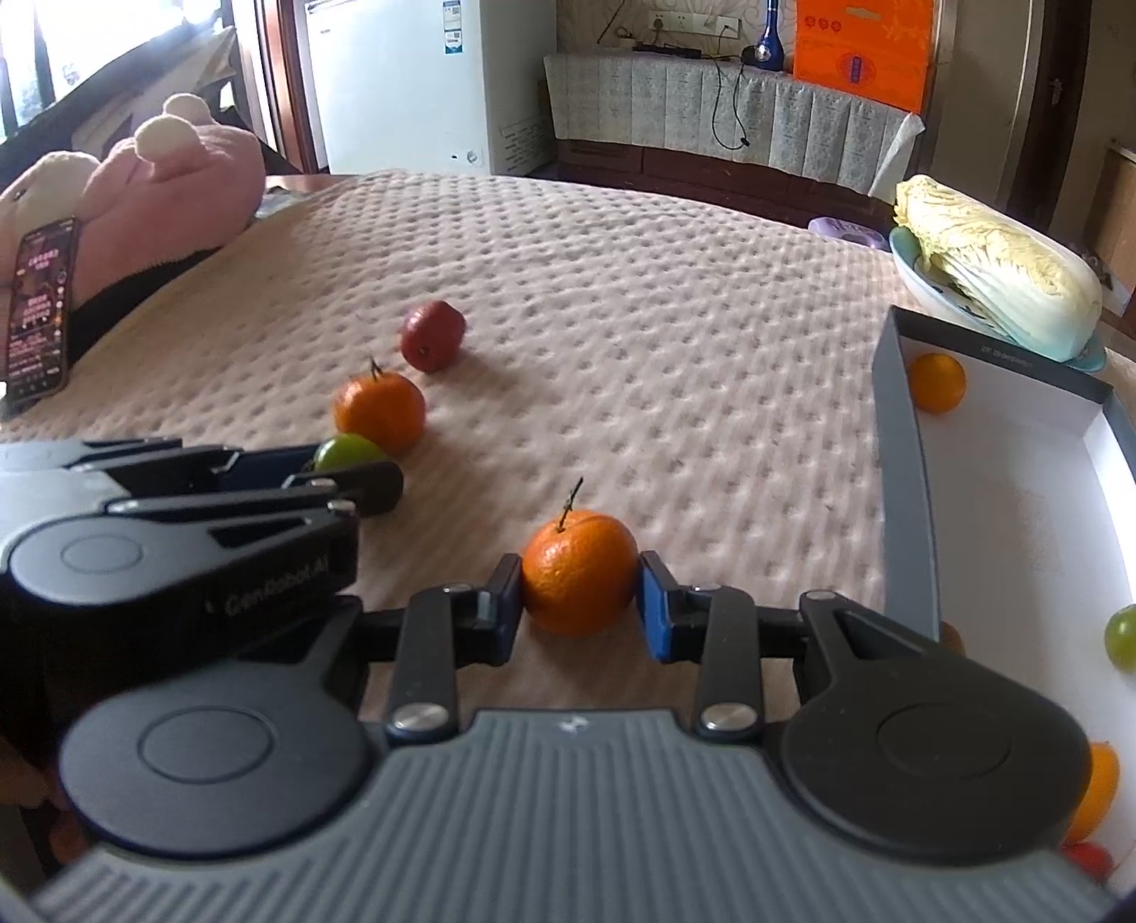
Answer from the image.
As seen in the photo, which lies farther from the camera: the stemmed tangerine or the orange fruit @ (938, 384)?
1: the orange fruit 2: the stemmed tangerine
1
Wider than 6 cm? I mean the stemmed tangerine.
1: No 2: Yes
1
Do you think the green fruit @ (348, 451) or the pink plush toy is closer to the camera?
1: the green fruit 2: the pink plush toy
1
